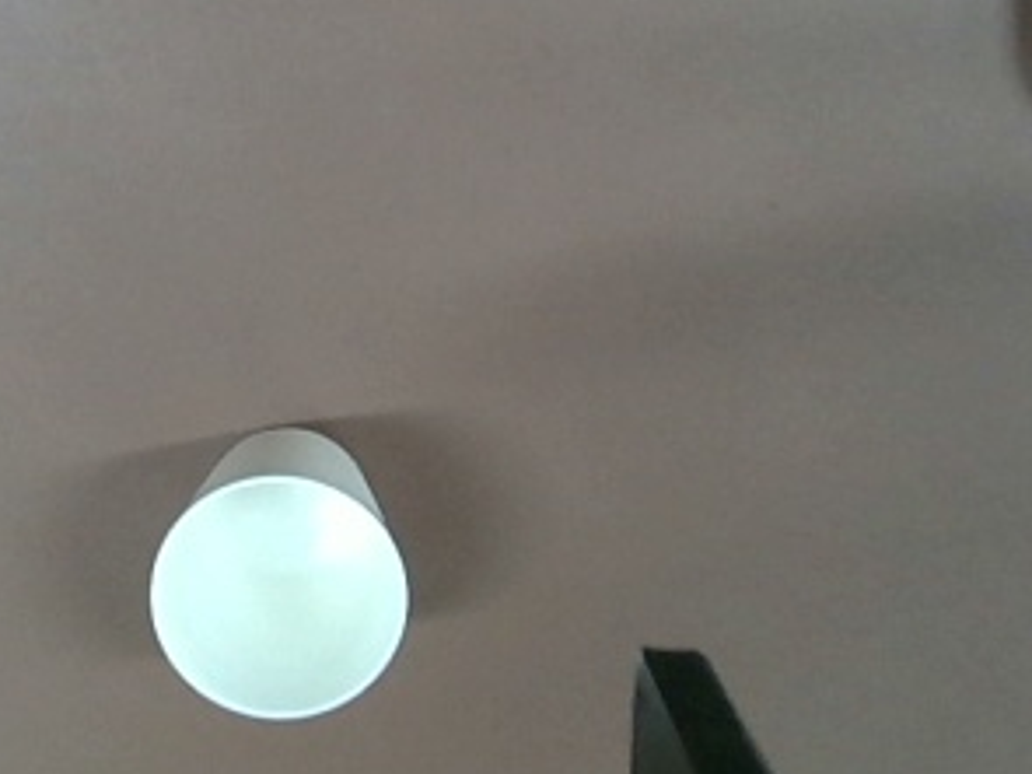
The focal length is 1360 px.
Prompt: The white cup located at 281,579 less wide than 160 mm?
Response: Yep.

